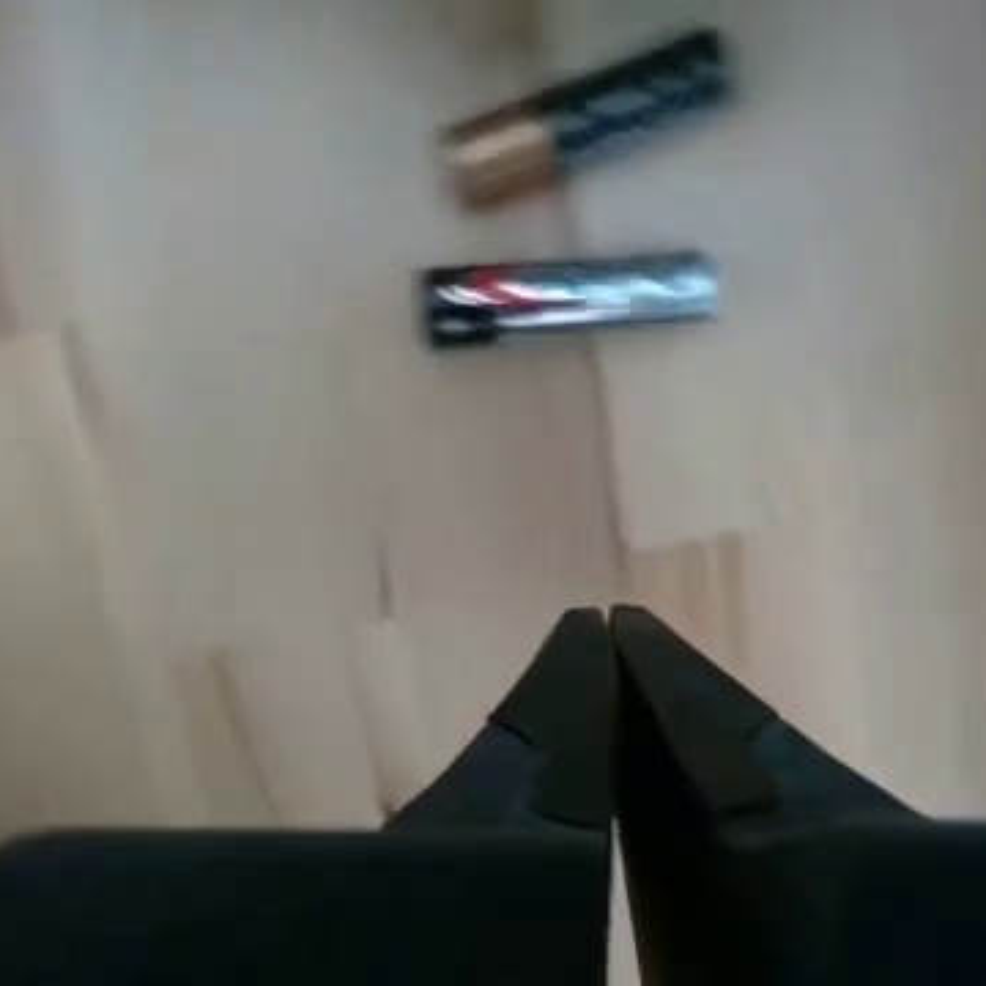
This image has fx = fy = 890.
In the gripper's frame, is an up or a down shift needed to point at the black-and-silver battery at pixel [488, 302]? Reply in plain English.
In gripper coordinates, the vertical direction toward the black-and-silver battery at pixel [488, 302] is up.
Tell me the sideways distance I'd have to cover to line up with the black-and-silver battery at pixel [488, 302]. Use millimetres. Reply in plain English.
To be in line with the black-and-silver battery at pixel [488, 302], the fingertips should slide 14 mm left.
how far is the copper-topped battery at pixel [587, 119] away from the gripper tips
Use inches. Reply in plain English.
The gap from the gripper tips to the copper-topped battery at pixel [587, 119] is around 3.4 in.
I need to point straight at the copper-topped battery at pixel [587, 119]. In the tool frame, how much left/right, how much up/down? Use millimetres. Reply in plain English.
In the end effector's frame, pointing the fingers straight at the copper-topped battery at pixel [587, 119] calls for a shift of 2 mm right and 62 mm up.
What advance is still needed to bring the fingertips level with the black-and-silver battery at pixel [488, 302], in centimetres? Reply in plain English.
The forward distance from the fingertips along the tool axis to the black-and-silver battery at pixel [488, 302] is 5.2 cm.
